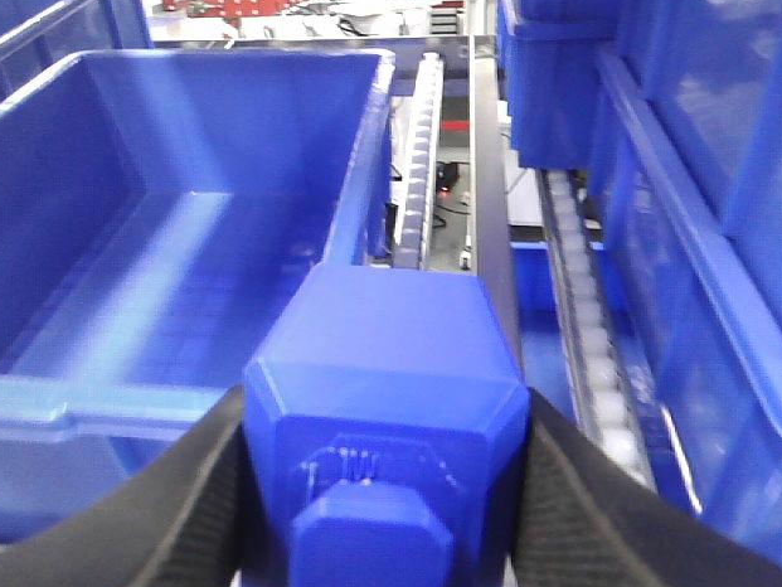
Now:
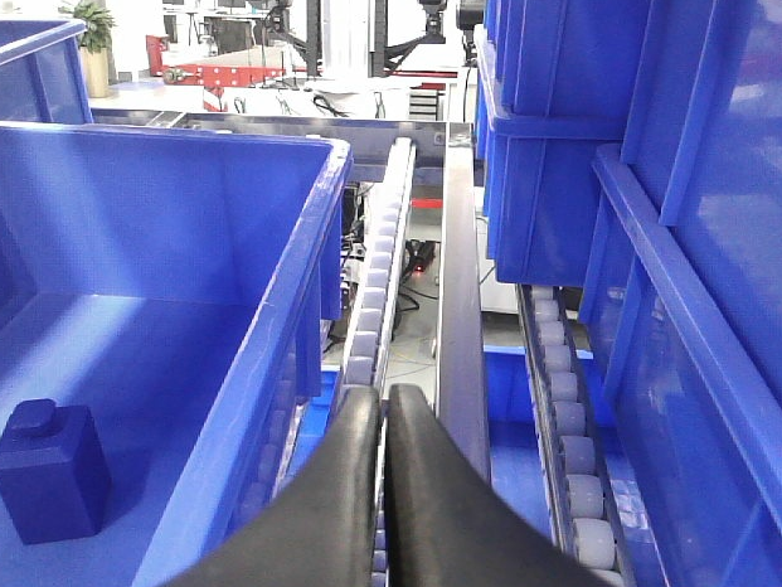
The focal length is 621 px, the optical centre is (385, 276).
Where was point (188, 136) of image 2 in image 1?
[264, 54]
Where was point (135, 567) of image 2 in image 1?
hidden
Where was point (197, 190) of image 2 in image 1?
[273, 99]
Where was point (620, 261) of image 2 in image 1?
[616, 142]
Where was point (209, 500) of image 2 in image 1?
[346, 264]
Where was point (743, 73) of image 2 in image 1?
out of view
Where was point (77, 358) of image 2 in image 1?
[191, 237]
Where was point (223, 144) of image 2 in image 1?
[293, 58]
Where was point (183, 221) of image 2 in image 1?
[262, 126]
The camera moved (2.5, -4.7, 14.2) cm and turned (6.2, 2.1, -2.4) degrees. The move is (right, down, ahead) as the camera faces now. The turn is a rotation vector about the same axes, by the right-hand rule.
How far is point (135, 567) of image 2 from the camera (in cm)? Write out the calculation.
Match in image 1: hidden, so can't triangulate
Depth by eye ≈ 36.5 cm
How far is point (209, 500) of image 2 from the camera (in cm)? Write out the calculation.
Match in image 1: (346, 264)
Lens distortion: small
Corrected for the turn = (346, 264) rotated by (-6.2, -2.1, 2.4) degrees = (322, 329)
Shift in y = 329 - 500 = -171 px
Pixels from centre = 329 - 276 = 53 px
Depth = (focal length * move down - pixels from centre * move ahead) / shift = (621 * (-4.7) - 53 * 14.2) / (-171) = (-2918.7 - 752.6) / (-171) = -3671.3 / (-171) = 21.5 cm
